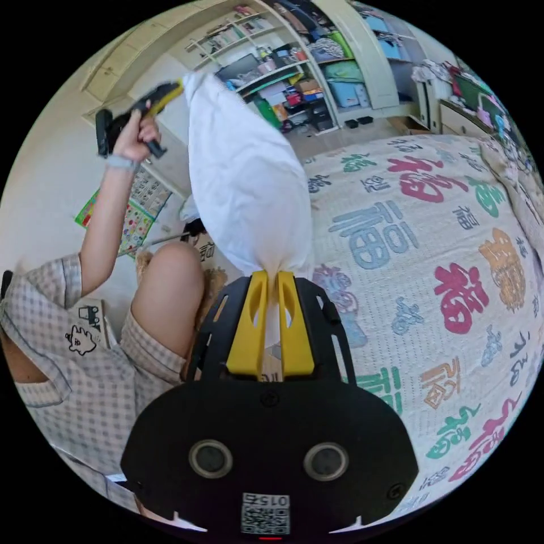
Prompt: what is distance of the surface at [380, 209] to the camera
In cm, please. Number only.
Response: 30.2

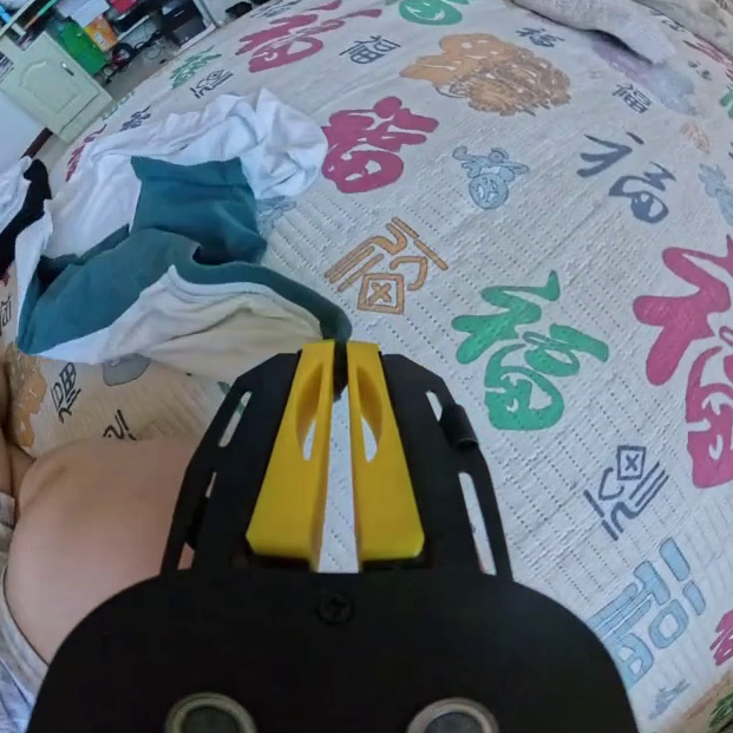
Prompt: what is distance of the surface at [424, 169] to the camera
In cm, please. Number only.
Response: 27.8

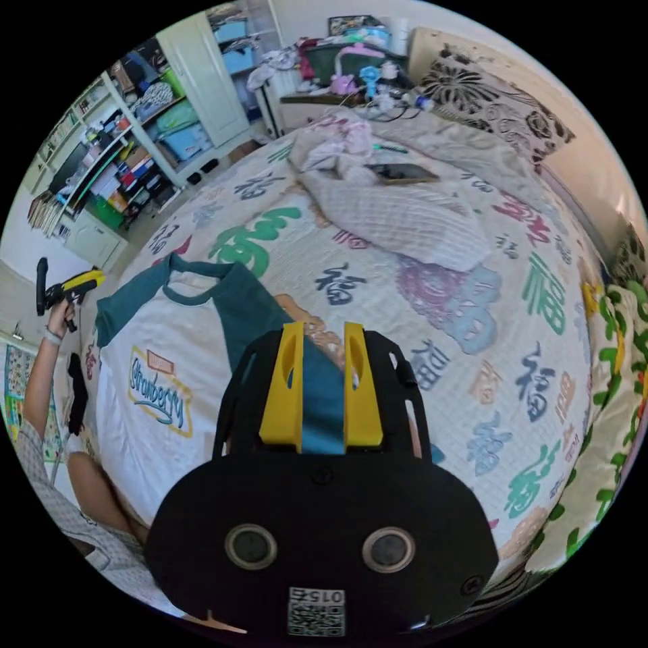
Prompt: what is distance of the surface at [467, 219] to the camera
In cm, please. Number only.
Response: 21.1

